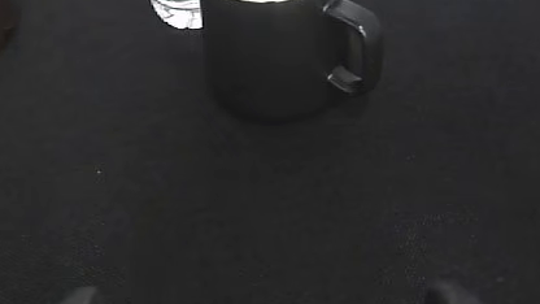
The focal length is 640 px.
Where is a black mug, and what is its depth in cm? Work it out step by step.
Position in the image: (273, 17)
Edges: (203, 26), (365, 8)
Size in pixels = sqrt((365 - 203)**2 + (26 - 8)**2) = 163 px
Physical size ~ 9.3 cm
Distance from the camera = focal length * physical size / size in pixels = 640 * 9.3 / 163 = 36.5 cm
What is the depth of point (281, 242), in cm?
34.0
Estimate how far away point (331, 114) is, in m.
0.39
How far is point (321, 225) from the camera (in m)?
0.34
